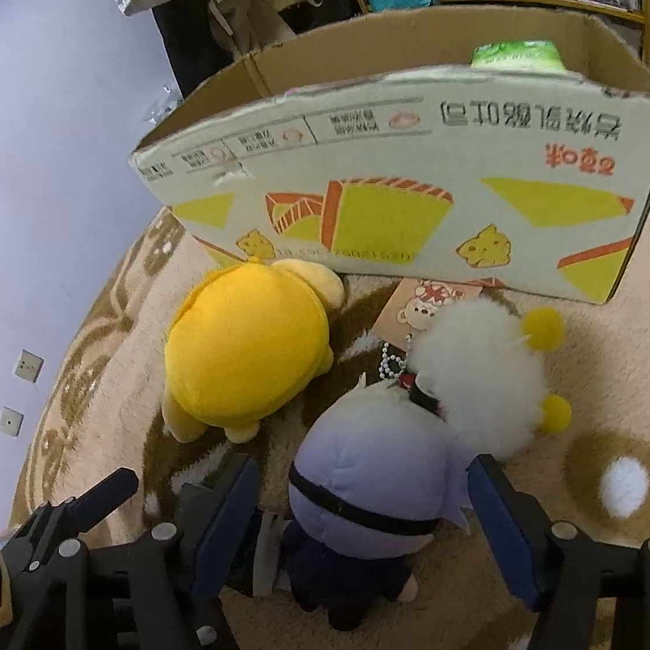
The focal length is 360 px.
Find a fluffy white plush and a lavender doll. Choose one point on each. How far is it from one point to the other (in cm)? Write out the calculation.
Fluffy white plush: at (480, 376), depth ≈ 11.6 cm
Lavender doll: at (371, 469), depth ≈ 11.8 cm
Gap across the image ≈ 4.9 cm
Depth gap = 11.8 - 11.6 = 0.2 cm
Straight-line distance = √(gap across the image² + depth gap²) = √(4.9² + 0.2²) = 4.9 cm
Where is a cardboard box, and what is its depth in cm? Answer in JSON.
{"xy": [423, 175], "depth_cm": 11.4}
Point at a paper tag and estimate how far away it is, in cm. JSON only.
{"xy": [417, 307], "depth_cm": 17.7}
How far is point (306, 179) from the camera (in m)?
0.132
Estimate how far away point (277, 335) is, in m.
0.161
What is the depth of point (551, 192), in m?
0.100
